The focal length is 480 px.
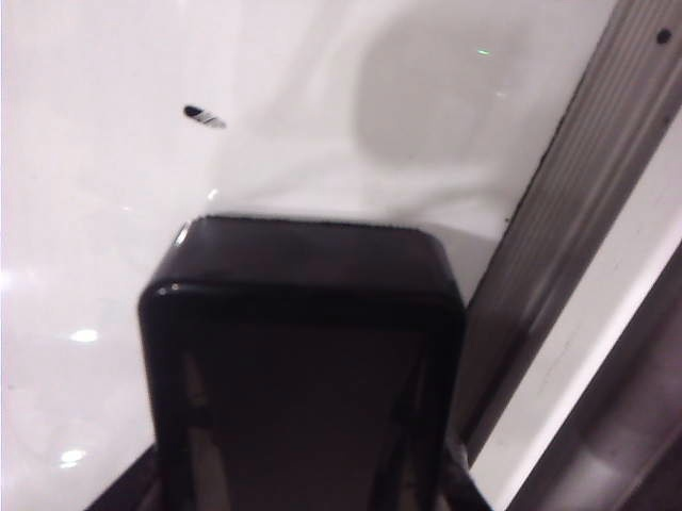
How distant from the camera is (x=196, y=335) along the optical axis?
7.6cm

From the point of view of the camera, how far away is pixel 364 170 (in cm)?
8.9

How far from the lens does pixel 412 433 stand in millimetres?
85

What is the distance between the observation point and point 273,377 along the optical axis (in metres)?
0.080

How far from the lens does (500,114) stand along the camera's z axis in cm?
8.5

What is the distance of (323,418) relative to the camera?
0.084m

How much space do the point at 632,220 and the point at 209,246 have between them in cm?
7.3

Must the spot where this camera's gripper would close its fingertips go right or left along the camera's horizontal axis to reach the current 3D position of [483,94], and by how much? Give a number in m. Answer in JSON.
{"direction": "right", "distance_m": 0.032}

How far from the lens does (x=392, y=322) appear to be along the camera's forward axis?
0.077 m

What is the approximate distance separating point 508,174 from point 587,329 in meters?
0.033

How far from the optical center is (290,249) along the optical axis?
84 mm

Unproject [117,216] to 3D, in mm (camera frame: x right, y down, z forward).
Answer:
(-43, -7, 91)

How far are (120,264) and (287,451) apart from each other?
0.159ft

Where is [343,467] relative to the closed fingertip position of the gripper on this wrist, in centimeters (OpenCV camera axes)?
(0.8, 0.2, -0.8)

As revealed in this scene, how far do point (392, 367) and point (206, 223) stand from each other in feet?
0.142

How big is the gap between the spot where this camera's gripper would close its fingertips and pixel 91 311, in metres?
0.051

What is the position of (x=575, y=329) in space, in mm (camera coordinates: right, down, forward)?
(43, 14, 91)

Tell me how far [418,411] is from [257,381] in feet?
0.092

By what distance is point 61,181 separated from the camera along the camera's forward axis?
8.8cm

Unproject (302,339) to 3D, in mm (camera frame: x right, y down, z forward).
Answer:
(-7, 14, 78)

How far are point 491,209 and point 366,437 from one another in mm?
48
